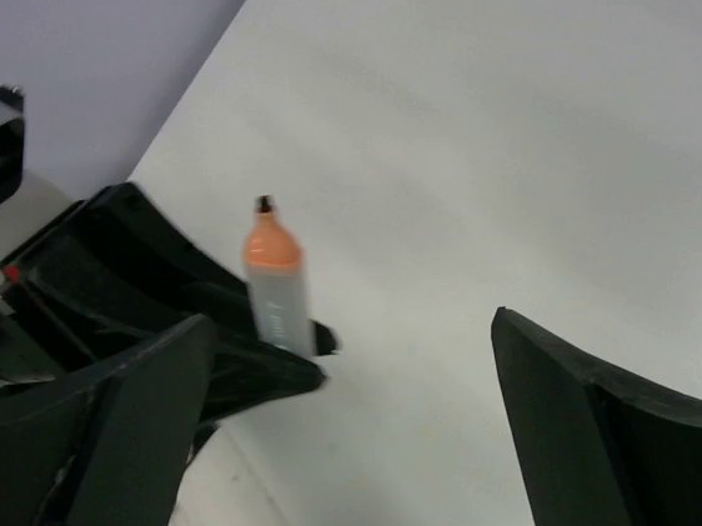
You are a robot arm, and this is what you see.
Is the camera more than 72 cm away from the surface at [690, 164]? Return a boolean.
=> false
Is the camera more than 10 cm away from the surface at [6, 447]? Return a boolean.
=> false
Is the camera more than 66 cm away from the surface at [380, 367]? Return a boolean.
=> false
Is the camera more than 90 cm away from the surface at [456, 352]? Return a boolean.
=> false
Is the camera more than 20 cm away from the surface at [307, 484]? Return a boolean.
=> true
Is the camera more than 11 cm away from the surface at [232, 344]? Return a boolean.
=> true
